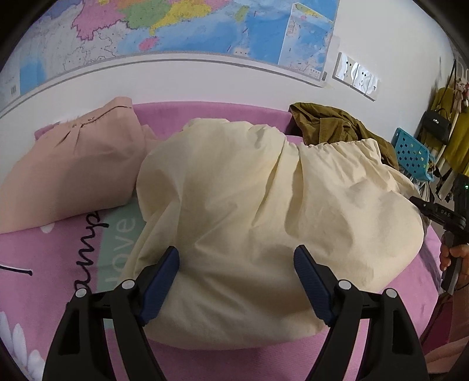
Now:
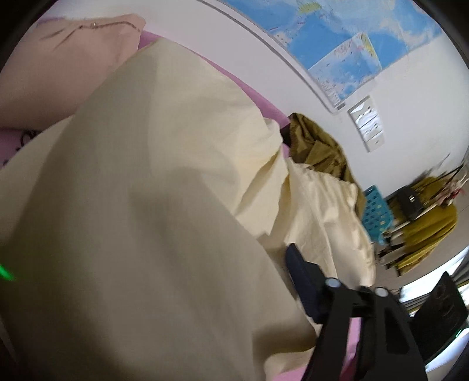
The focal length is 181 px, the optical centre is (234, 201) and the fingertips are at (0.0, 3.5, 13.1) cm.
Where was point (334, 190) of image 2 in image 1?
[353, 152]
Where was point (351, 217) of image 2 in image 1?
[380, 168]
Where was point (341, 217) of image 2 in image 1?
[369, 173]
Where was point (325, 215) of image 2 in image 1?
[353, 177]
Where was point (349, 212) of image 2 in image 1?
[376, 165]
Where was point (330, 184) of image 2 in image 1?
[346, 149]
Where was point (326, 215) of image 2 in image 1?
[354, 177]
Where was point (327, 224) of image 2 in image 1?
[359, 183]
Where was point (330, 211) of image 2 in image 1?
[356, 171]
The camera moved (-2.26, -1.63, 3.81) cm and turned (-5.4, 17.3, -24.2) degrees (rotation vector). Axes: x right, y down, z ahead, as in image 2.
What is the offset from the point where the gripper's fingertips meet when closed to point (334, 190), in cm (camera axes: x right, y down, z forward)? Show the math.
Same point in image 1: (353, 152)
Lens distortion: too large to triangulate
Estimated depth: about 28.3 cm
Right of the camera: about 17.7 cm
Down from the camera: about -2.0 cm
From the fingertips = (right, down, depth) - fingertips = (17.7, -2.0, 28.3) - (0.0, 3.5, 13.1) = (17.7, -5.5, 15.2) cm
Between the fingers? no
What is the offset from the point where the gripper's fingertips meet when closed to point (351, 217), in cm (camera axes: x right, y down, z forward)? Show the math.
Same point in image 1: (380, 168)
Lens distortion: too large to triangulate
Estimated depth: about 28.3 cm
Right of the camera: about 21.8 cm
Down from the camera: about 2.9 cm
From the fingertips = (right, down, depth) - fingertips = (21.8, 2.9, 28.3) - (0.0, 3.5, 13.1) = (21.8, -0.6, 15.2) cm
Between the fingers? no
